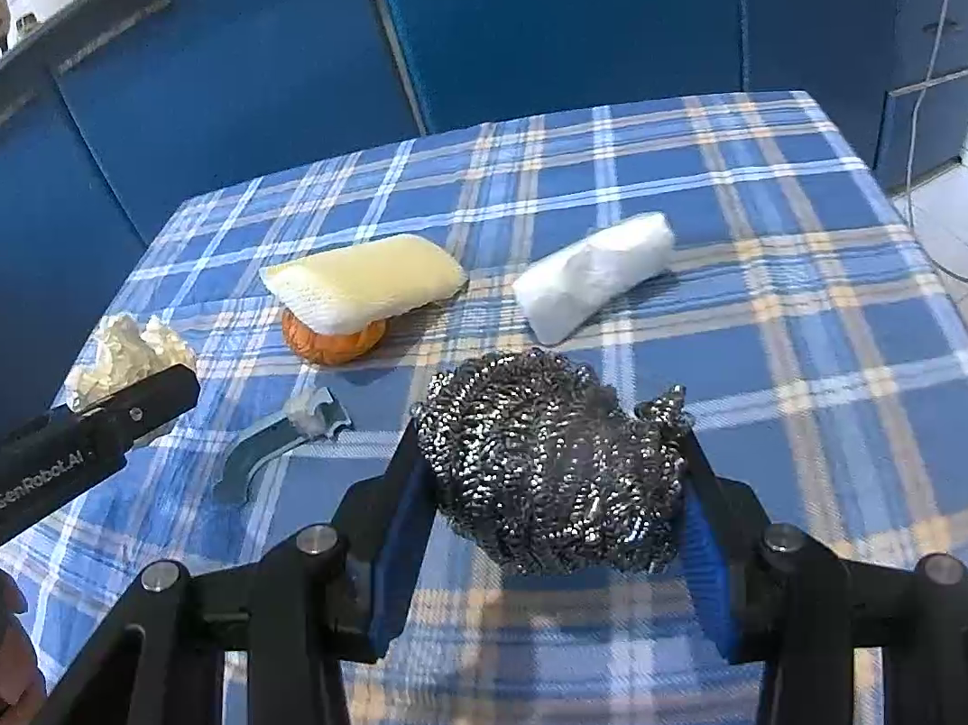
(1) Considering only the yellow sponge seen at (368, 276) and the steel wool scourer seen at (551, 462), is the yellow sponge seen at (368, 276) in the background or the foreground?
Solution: the background
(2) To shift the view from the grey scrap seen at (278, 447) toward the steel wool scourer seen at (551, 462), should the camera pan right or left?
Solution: right
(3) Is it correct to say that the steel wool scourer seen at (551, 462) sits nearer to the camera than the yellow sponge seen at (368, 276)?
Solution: yes
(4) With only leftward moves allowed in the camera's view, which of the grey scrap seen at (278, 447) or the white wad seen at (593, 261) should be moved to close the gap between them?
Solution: the white wad
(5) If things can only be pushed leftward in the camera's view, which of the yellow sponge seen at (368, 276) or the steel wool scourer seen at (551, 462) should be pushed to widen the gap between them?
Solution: the yellow sponge
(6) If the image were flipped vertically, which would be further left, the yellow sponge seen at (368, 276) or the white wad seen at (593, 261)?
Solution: the yellow sponge
